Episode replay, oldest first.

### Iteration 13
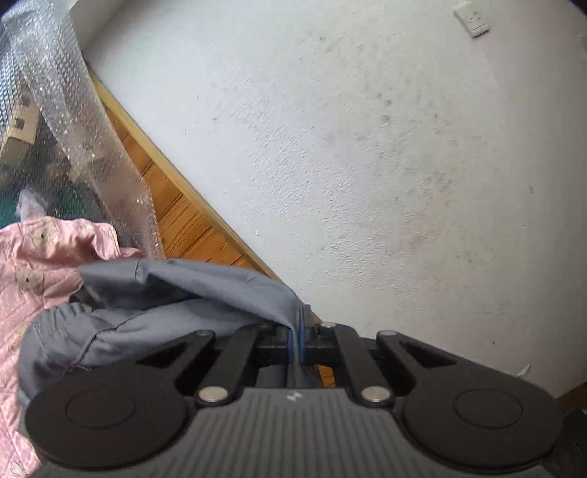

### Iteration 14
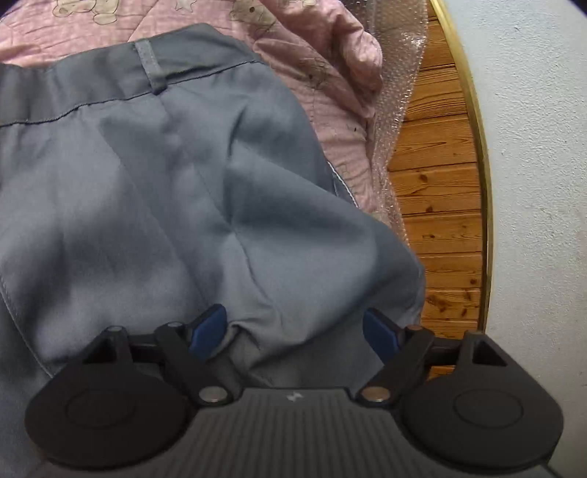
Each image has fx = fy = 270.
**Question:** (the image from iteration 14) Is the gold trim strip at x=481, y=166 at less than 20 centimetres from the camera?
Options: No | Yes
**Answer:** No

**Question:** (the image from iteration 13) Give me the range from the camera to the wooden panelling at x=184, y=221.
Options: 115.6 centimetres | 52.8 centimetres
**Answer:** 52.8 centimetres

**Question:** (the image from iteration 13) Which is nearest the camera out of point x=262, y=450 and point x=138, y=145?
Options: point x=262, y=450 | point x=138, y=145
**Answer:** point x=262, y=450

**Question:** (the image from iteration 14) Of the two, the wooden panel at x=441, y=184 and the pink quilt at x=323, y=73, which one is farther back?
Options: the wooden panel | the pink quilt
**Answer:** the wooden panel

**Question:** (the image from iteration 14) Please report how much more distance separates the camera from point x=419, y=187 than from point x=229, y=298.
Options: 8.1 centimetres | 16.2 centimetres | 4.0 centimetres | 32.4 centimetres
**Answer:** 32.4 centimetres

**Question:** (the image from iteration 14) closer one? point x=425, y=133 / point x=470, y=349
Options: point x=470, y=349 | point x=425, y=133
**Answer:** point x=470, y=349

